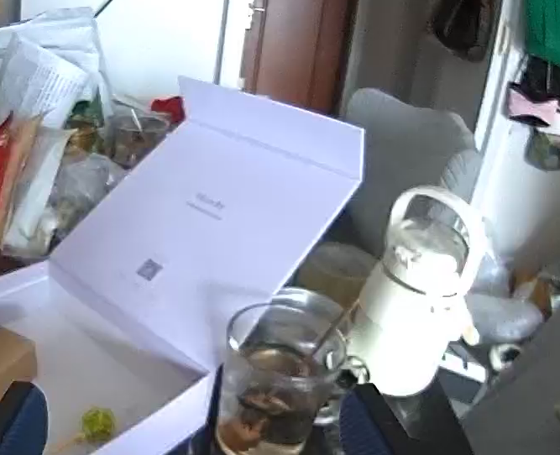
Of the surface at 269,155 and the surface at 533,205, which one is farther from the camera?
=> the surface at 533,205
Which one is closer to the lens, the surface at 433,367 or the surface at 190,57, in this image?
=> the surface at 433,367
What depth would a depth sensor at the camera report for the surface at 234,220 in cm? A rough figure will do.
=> 47cm
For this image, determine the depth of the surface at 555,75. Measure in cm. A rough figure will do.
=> 177cm
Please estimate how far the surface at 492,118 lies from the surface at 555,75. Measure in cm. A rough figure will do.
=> 33cm
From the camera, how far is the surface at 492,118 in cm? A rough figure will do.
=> 192cm
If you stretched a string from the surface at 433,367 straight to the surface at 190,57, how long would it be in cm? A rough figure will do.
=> 86cm
